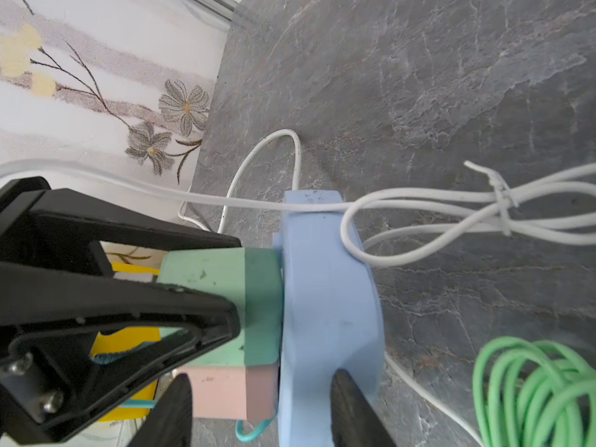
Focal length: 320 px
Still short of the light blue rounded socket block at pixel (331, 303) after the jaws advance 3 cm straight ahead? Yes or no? no
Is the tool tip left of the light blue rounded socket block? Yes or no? yes
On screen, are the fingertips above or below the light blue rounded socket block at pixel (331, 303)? below
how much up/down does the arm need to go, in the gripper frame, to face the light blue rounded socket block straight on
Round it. up by 2 cm
